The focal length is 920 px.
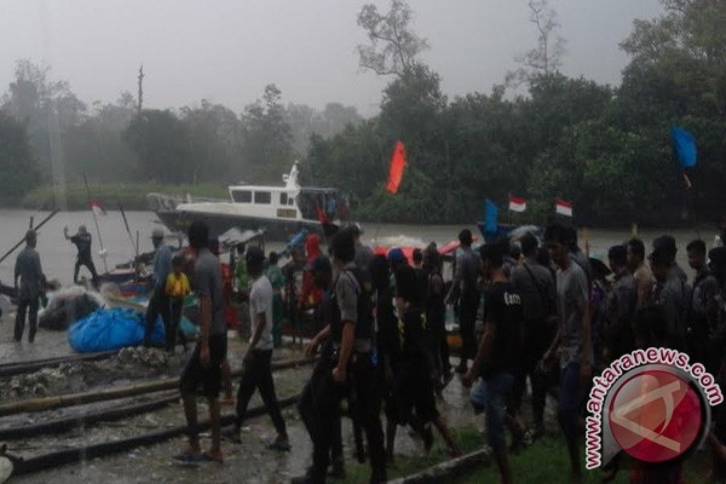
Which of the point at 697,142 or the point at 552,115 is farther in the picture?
the point at 552,115

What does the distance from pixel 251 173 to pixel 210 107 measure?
17539 millimetres

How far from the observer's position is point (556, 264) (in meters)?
6.25

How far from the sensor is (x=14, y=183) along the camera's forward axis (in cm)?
5044

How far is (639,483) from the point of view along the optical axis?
366 centimetres

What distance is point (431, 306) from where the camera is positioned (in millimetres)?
9227

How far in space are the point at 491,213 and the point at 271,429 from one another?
989cm

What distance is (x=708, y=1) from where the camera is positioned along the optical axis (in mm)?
38656

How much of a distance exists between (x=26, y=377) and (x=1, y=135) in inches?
1735

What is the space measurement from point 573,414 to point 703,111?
34475 mm

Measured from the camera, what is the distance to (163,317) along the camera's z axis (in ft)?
37.0

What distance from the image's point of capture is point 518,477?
646 cm

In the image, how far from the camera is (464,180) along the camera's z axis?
147 feet

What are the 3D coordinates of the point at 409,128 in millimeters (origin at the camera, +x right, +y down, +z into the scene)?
(2416, -5922, 48000)

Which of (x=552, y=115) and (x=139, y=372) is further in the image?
(x=552, y=115)

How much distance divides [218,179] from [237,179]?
126 cm

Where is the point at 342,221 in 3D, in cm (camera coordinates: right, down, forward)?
(-76, -74, 3341)

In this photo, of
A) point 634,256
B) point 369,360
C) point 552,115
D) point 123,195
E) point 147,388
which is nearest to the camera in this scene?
point 369,360

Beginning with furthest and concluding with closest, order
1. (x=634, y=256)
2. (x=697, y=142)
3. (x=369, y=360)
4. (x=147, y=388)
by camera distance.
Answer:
(x=697, y=142) → (x=147, y=388) → (x=634, y=256) → (x=369, y=360)

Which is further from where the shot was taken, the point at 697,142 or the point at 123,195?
the point at 123,195

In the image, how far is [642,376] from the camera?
9.78ft

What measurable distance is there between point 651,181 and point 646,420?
35.6 m

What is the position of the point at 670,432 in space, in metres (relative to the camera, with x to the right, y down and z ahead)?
(0.96, 0.60, 2.87)
